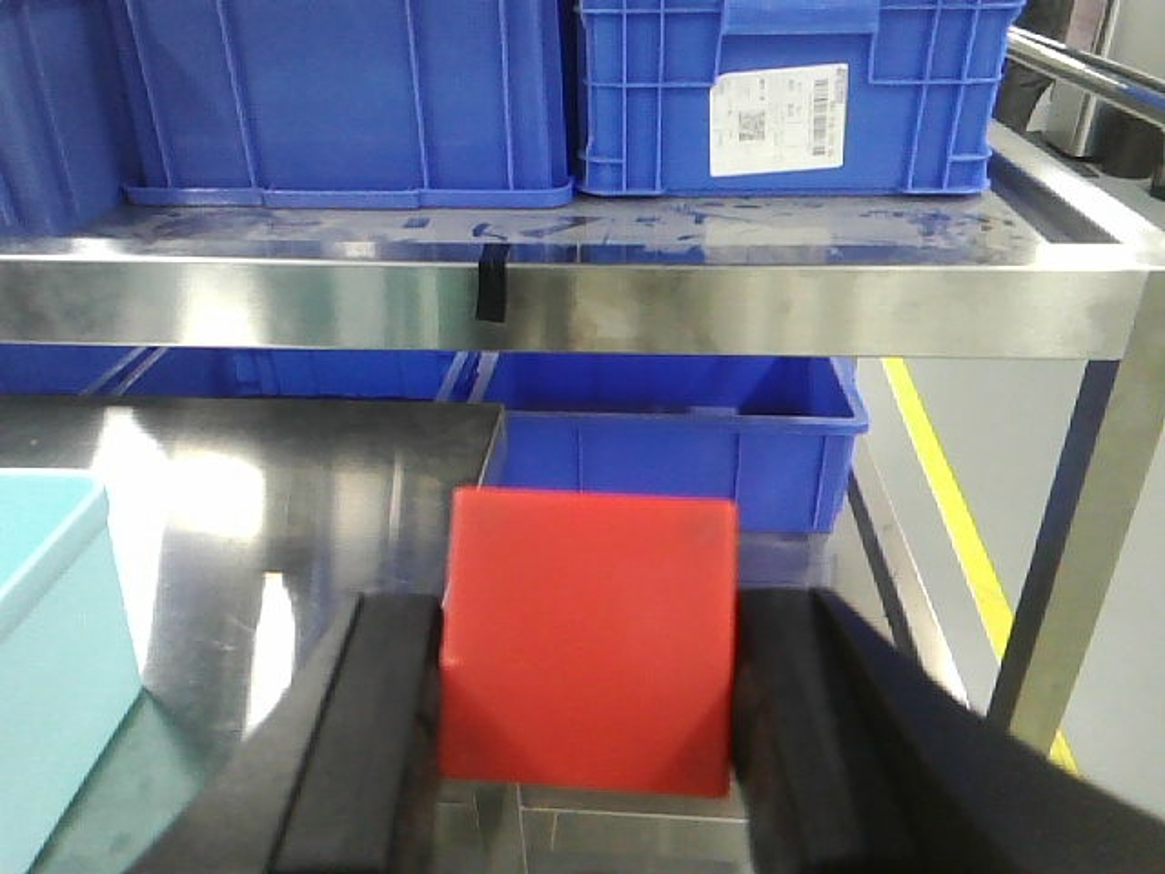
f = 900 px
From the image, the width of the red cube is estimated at 3.3cm.
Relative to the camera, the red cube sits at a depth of 10.4cm.
